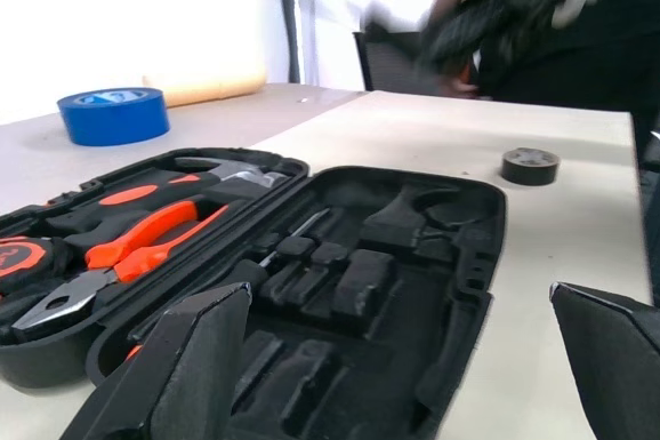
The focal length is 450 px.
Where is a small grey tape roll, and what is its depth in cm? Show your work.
Pixel: (526, 166)
Edge pixels: (503, 164), (558, 170)
Apparent span = √((558 - 503)² + (170 - 164)²) = 55 px
True span ≈ 4.6 cm
Depth = focal length × true span / apparent span = 450 × 4.6 / 55 = 37.6 cm
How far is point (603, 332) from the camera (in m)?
0.081
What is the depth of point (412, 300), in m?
0.229
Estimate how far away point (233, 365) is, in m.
0.090
